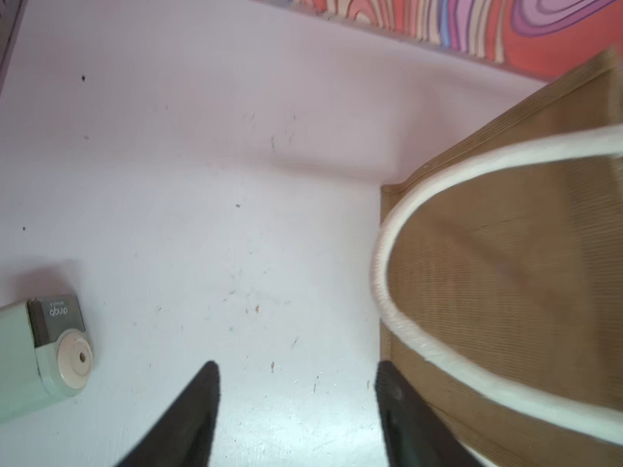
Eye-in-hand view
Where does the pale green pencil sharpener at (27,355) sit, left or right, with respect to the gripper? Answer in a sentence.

The side of the gripper that the pale green pencil sharpener at (27,355) is on is the left.

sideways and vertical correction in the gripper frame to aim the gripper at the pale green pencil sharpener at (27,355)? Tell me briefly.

Move 216mm to the left and 92mm down.

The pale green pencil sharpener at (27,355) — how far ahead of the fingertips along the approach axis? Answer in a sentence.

For the fingertips to be even with the pale green pencil sharpener at (27,355), the arm must advance 81mm.

